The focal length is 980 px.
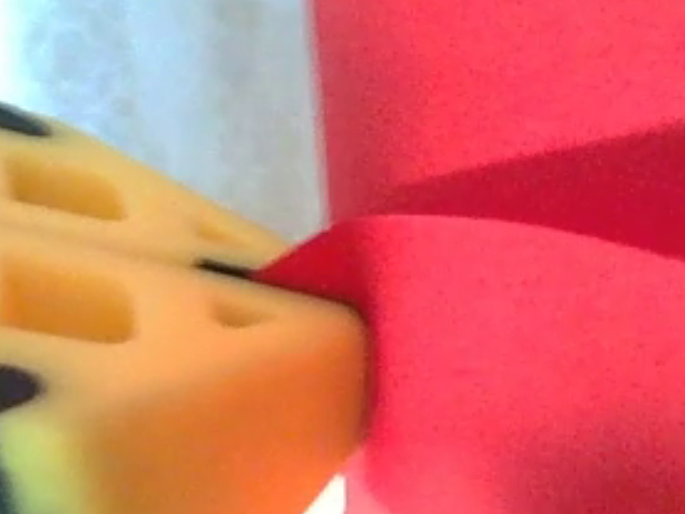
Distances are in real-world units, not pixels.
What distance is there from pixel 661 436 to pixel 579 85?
0.086ft

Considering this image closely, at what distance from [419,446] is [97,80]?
0.08m

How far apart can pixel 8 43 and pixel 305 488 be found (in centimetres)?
10.7

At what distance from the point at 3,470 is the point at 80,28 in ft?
0.31

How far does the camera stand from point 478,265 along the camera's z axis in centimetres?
7.9

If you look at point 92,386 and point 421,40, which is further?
point 421,40

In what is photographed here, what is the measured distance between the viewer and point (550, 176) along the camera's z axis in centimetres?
7.4

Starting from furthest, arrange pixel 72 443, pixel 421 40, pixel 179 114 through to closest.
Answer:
pixel 179 114, pixel 421 40, pixel 72 443

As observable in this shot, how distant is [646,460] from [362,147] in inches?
1.62

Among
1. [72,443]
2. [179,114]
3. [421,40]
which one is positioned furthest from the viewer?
[179,114]

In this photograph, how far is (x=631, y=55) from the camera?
0.07m

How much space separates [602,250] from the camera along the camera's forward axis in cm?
7.0

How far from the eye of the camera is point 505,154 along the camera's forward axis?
7.8 centimetres

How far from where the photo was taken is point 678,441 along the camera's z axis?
6.6 cm

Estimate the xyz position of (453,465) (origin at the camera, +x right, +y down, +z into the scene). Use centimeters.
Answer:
(1.0, 1.8, 8.3)

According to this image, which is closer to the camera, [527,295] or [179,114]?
[527,295]

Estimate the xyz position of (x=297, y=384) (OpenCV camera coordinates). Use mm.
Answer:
(-4, 11, 83)

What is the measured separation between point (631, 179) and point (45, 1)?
0.11 metres

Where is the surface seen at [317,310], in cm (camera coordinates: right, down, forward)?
(-0.2, 0.5, 8.8)

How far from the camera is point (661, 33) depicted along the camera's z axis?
0.07m

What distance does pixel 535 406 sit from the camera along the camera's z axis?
2.97 inches

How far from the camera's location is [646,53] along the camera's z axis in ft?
0.22
